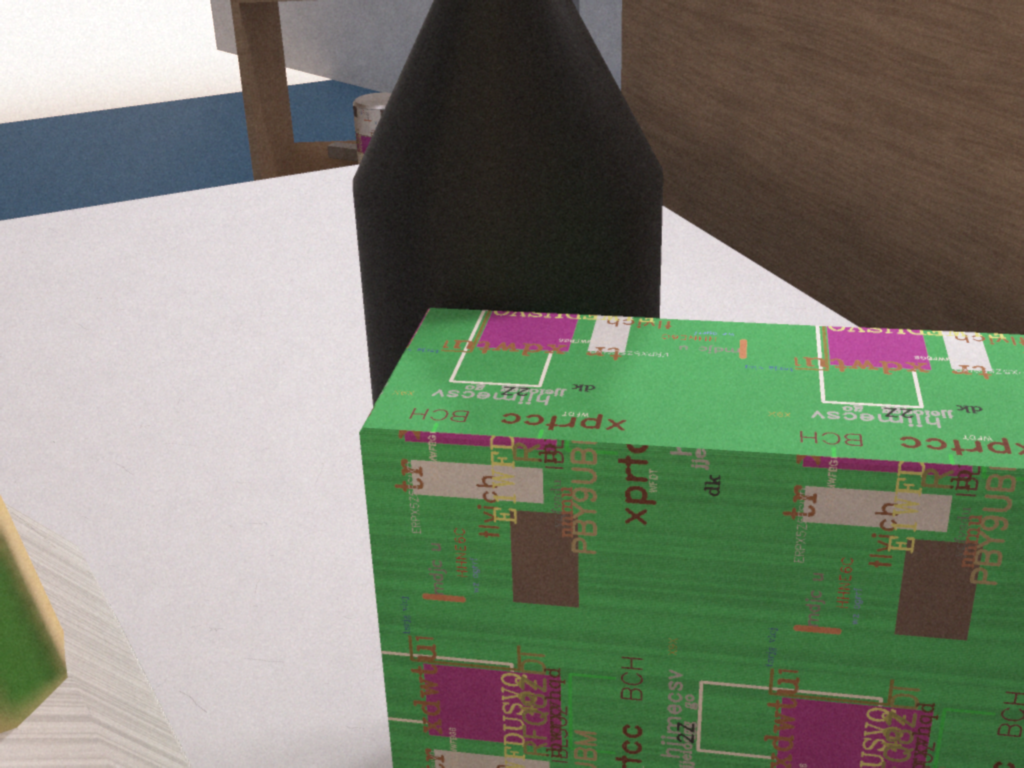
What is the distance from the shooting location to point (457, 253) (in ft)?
1.071

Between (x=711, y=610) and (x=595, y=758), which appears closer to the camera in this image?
(x=711, y=610)

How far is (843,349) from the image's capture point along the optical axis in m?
0.299

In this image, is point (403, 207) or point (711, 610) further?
point (403, 207)

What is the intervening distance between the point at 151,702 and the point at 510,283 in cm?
15.0

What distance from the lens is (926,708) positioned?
0.281m

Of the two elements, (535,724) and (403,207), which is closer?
(535,724)

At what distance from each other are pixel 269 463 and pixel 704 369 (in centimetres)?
42.2

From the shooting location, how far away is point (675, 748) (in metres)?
0.299

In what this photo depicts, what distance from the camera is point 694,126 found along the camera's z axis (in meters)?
1.097

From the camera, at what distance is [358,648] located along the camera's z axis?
53.8cm

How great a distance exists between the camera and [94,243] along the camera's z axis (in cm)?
97.2

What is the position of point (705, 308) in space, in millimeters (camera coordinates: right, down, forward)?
(127, -49, 832)

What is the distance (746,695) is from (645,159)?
0.144 meters

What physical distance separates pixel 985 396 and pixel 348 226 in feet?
2.485

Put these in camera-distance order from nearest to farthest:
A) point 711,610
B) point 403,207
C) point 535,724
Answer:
1. point 711,610
2. point 535,724
3. point 403,207

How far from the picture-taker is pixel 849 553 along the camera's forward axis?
26.6 centimetres

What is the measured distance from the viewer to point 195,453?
687 millimetres

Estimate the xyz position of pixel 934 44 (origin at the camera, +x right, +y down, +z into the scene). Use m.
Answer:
(0.267, -0.214, 0.801)

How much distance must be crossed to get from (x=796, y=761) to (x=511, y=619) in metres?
0.074

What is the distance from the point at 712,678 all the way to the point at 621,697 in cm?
2.2

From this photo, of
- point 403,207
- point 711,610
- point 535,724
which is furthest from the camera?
point 403,207

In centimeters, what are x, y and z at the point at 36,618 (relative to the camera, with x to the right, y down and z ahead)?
(-7.2, 3.6, 19.2)
